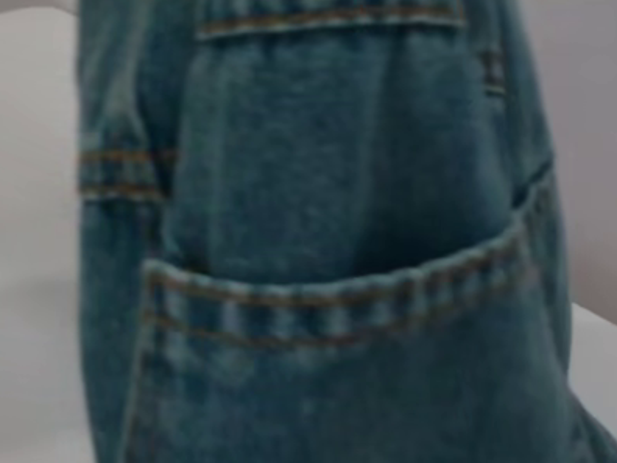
Measured from the camera, pixel column 27, row 67 is 0.65 m away.
The depth of pixel column 567, row 145 is 0.40 m.
From where the picture was taken, pixel column 52, row 259 is about 0.45 m away.
Looking through the camera, pixel column 56, row 228 is about 0.47 m away.
Pixel column 595, row 247 lies at roughly 0.41 m from the camera.
The camera sees pixel column 64, row 437 at a depth of 0.35 m.
From the lens, pixel column 81, row 446 is about 0.34 m away.
